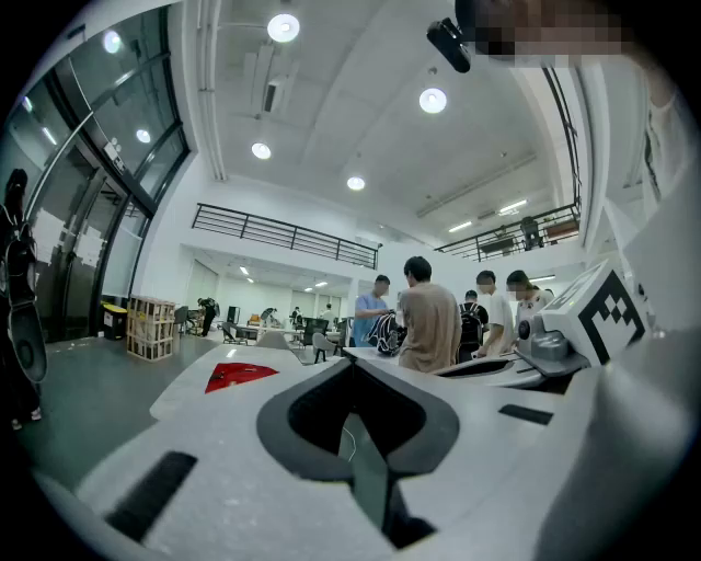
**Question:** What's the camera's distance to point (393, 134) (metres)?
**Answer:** about 3.628 metres

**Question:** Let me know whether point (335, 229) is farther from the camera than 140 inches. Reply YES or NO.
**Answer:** YES

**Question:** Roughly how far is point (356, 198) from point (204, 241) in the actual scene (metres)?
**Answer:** about 5.266 metres

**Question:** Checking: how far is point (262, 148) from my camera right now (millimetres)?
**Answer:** about 3310 millimetres

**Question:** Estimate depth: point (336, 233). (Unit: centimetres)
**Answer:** about 575.2 centimetres

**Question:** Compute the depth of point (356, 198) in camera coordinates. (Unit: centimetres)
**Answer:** about 595.1 centimetres

